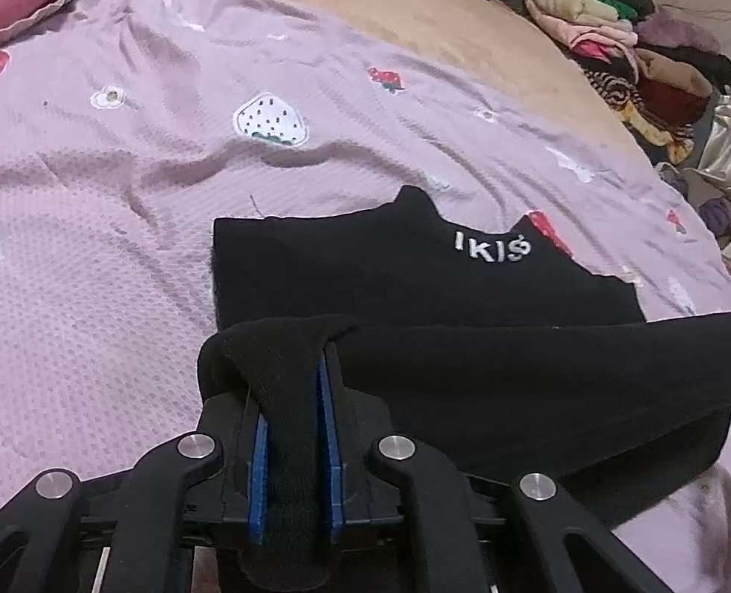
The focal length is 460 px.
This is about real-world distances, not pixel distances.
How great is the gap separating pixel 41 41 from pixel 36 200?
264 mm

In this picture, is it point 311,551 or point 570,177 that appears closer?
point 311,551

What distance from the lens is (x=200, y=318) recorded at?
230 millimetres

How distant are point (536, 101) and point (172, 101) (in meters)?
0.732

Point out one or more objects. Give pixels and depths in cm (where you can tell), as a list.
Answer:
- lilac sheet (32, 223): 20.8 cm
- black garment (513, 372)

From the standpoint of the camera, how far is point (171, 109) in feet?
1.057

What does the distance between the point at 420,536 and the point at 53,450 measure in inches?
6.94

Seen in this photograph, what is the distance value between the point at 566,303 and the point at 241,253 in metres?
0.267

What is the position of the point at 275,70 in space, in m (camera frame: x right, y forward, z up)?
(-0.081, 0.389, 0.214)

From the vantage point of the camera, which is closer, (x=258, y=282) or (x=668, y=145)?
(x=258, y=282)

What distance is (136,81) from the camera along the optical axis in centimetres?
33.5

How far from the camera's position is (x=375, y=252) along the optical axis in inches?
11.50

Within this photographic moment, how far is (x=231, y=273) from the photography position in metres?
0.233

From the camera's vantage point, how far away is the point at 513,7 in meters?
1.676

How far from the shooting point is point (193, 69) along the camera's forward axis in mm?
340

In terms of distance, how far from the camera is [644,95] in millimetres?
1497

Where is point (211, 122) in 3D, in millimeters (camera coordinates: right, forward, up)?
(-113, 311, 130)
